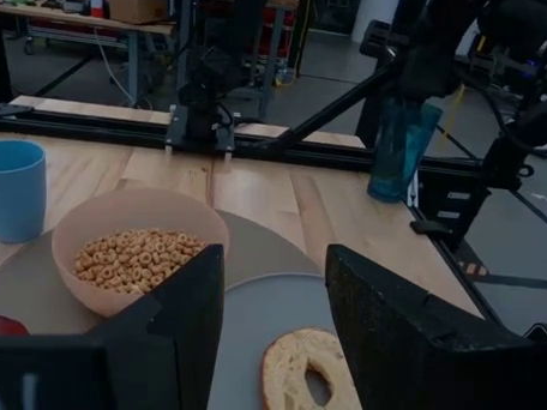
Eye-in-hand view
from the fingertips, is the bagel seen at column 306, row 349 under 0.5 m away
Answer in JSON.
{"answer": true}
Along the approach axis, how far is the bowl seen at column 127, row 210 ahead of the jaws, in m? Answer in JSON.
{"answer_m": 0.33}
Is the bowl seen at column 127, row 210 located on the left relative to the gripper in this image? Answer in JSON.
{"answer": true}
